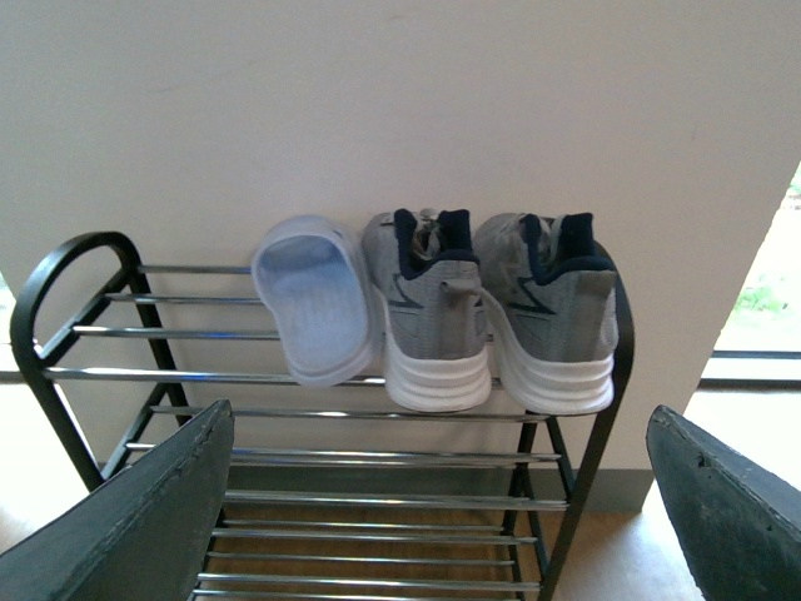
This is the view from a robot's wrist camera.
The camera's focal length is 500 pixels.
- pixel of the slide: (313, 313)
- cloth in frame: no
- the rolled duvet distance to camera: can't see any rolled duvet
